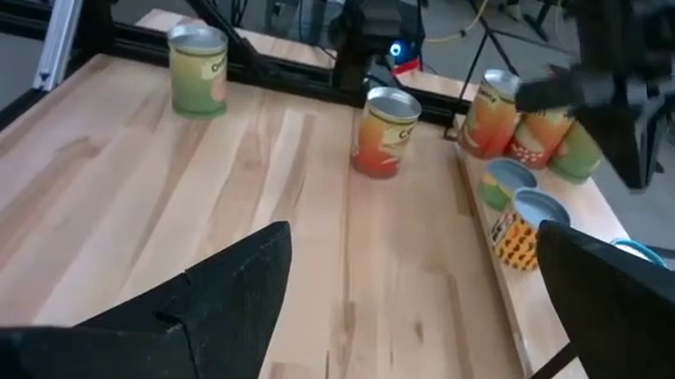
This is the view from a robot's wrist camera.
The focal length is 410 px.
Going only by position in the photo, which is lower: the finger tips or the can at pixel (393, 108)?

the finger tips

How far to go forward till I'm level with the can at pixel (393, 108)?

about 15.0 inches

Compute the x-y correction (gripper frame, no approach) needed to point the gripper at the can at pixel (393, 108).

0.1 inches to the left, then 1.5 inches down

